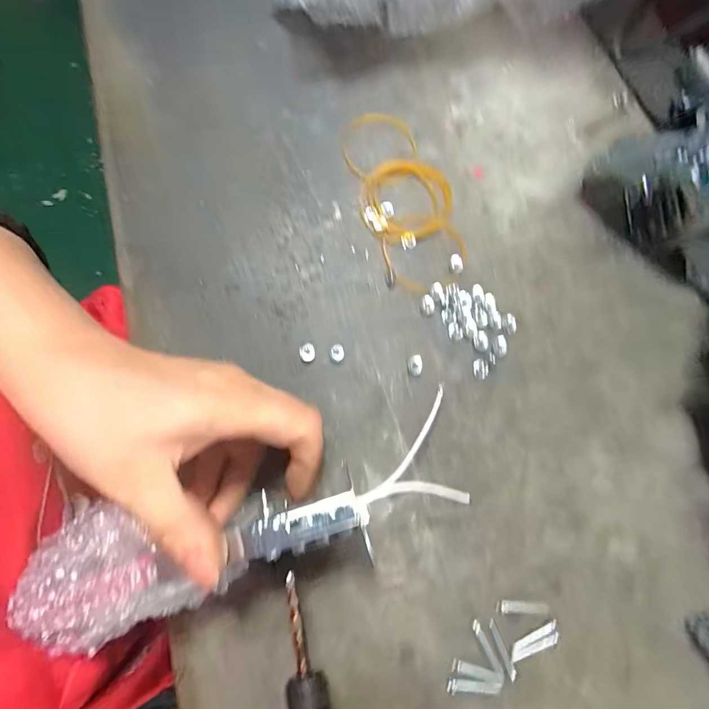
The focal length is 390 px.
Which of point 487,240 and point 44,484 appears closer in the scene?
point 44,484

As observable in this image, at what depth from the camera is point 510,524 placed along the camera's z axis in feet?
0.734

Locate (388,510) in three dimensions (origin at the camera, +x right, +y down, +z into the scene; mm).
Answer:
(19, 90, 224)

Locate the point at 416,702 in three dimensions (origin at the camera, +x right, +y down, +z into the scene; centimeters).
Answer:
(3.3, 18.3, 20.4)

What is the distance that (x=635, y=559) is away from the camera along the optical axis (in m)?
0.223

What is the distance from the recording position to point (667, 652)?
212 mm

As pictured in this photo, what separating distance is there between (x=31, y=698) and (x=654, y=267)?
0.409m

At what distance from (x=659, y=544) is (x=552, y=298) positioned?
0.511 ft

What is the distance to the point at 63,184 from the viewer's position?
1.096 m

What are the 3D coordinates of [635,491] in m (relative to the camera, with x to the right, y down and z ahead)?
(0.165, 0.080, 0.229)

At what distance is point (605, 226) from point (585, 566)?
0.216 metres

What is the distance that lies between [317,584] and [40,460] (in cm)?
15.9

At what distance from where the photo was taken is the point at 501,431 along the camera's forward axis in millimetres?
236

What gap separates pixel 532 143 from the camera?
0.280m

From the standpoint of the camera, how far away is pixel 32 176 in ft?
3.517

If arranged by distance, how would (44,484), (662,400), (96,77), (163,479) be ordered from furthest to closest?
(96,77), (662,400), (44,484), (163,479)

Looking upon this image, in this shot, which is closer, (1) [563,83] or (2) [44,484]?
(2) [44,484]

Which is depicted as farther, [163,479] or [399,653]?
[399,653]

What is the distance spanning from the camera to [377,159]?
26.8cm

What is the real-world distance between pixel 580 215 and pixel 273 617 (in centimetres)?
31.4

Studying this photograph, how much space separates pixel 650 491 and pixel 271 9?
1.352ft

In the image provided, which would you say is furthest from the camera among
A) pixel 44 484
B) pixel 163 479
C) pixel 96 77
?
pixel 96 77

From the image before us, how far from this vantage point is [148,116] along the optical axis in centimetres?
27.8
